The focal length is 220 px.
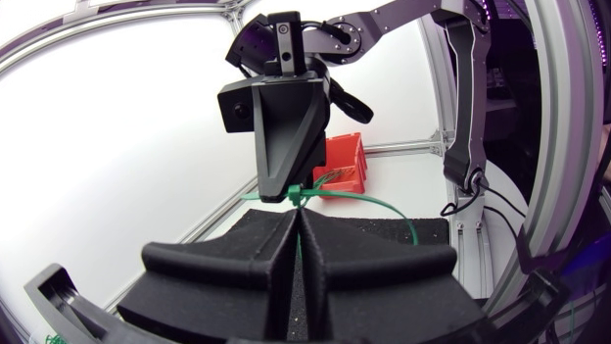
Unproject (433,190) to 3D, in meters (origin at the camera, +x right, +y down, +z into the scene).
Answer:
(0.343, 0.056, 0.527)

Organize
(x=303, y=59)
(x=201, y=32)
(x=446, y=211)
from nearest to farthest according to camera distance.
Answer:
(x=303, y=59) → (x=446, y=211) → (x=201, y=32)

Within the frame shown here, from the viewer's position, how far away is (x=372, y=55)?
0.657 meters

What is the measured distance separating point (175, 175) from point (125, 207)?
201 mm

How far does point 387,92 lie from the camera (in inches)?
27.77

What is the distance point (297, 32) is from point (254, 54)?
9.0 centimetres

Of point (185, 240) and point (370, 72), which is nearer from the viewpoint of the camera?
point (185, 240)

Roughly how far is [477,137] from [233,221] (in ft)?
2.312

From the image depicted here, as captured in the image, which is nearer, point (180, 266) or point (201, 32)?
point (180, 266)

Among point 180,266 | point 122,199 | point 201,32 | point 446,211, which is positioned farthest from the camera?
point 201,32

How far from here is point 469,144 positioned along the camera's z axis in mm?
280

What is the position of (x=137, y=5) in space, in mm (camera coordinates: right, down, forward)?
(-539, -520, 399)

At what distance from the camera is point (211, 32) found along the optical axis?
28.05 inches

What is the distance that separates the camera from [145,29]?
47.6 cm

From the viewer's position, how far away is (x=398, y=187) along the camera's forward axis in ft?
1.973

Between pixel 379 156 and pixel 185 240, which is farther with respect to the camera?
pixel 379 156

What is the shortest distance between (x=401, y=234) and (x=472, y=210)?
159 millimetres

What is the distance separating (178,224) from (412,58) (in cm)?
94.0

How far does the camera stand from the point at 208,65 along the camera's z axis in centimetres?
71.8

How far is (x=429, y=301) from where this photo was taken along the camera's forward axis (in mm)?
35

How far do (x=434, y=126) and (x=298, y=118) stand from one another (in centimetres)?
72.6

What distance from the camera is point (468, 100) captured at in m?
0.260

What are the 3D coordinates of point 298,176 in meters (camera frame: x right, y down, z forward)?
(-0.004, 0.003, 0.126)
